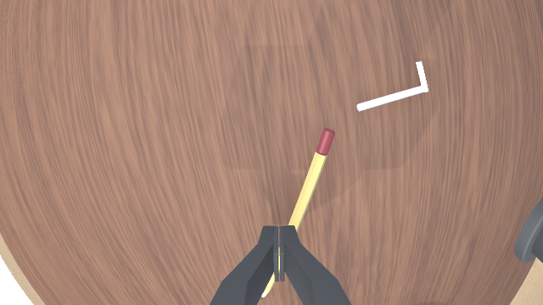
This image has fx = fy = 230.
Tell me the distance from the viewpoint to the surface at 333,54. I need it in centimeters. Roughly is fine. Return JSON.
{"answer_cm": 12}
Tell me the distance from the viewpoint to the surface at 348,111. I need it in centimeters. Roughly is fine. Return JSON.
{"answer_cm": 13}
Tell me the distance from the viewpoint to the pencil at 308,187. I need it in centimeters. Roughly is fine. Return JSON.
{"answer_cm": 14}
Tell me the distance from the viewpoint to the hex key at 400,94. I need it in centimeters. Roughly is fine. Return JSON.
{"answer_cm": 12}
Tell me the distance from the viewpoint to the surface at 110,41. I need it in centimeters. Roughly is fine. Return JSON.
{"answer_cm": 12}
